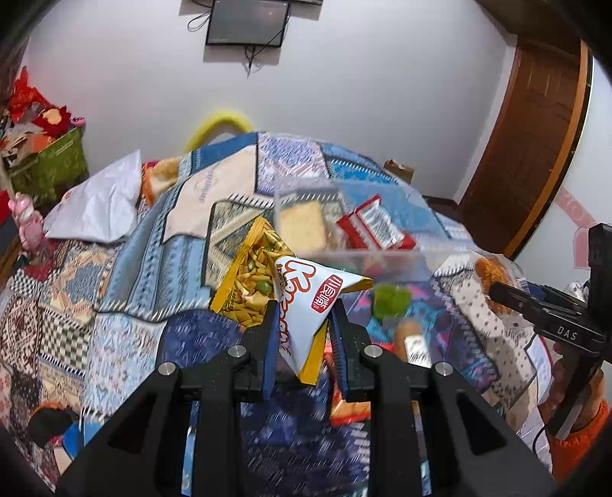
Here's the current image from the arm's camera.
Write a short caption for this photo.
Robot gripper holding a snack packet over a bed
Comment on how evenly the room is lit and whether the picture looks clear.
The room is lit fairly evenly with soft indoor light, and most of the picture looks clear, with dark corners around the edge.
Which one is farther, camera-wise: the red-and-silver wrapper at (375, 226) or the orange packet at (350, 409)?
red-and-silver wrapper
Given the patchwork blue quilt at (126, 267) and the surface at (256, 300), return the one closer to the camera.
surface at (256, 300)
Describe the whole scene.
A black two-fingered gripper holds a shiny snack packet above a bed covered with a blue patchwork-patterned cover. A clear plastic bin and several packaged items sit on the bed, with a pale wall behind and a brown door on the right. A hand holding a black device is visible at the right edge.
So how far away from us is the surface at (404, 193) in this picture (cm)?
39.1
